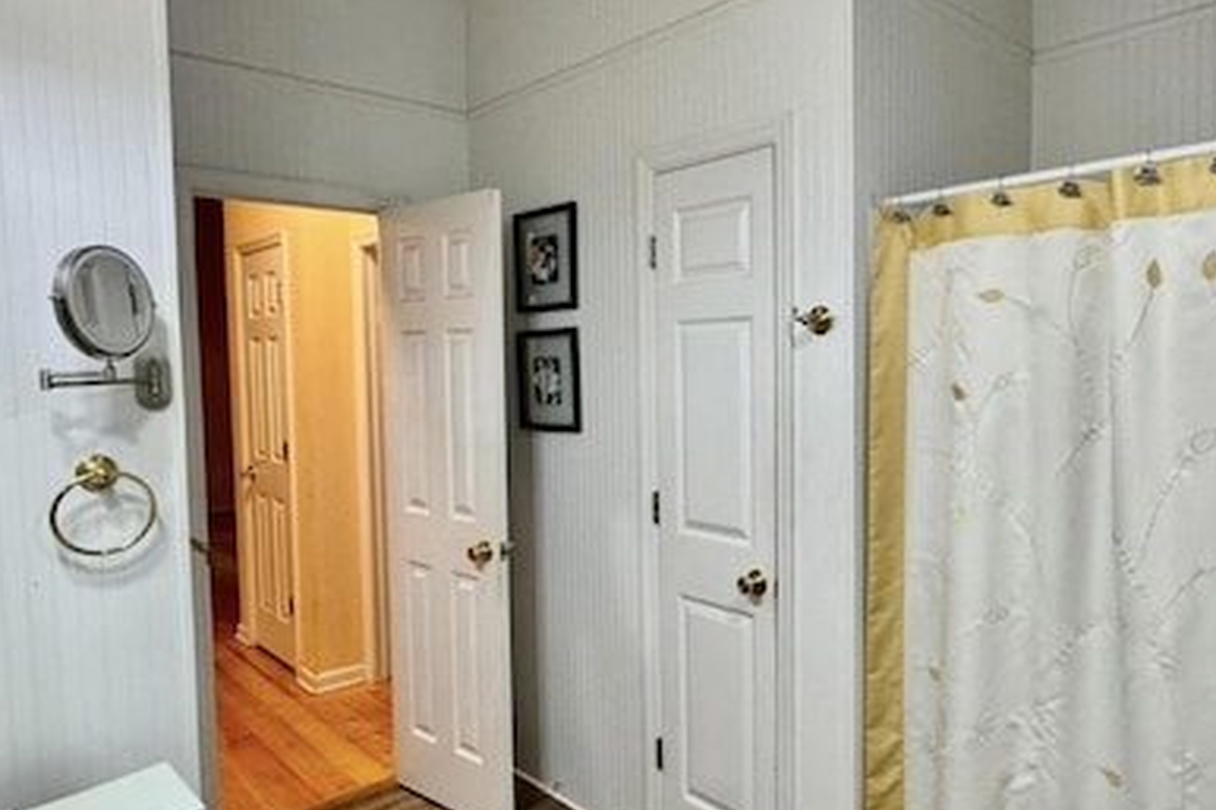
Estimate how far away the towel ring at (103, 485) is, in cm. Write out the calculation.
Edge pixels: (46, 513), (160, 513)
Physical size ≈ 21.0 cm
Size in the image = 160 − 46 = 114 px
Focal length ≈ 860 px
Distance = focal length × physical size ÷ size in the image = 860 × 21.0 ÷ 114 = 158.4 cm
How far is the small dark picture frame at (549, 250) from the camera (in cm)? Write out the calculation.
Edge pixels: (545, 206), (548, 312)
Physical size ≈ 33.1 cm
Size in the image = √((548 − 545)² + (312 − 206)²) = 106 px
Distance = focal length × physical size ÷ size in the image = 860 × 33.1 ÷ 106 = 268.5 cm
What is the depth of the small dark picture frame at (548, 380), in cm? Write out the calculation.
Edge pixels: (547, 329), (550, 433)
Physical size ≈ 32.8 cm
Size in the image = √((550 − 547)² + (433 − 329)²) = 104 px
Distance = focal length × physical size ÷ size in the image = 860 × 32.8 ÷ 104 = 271.2 cm
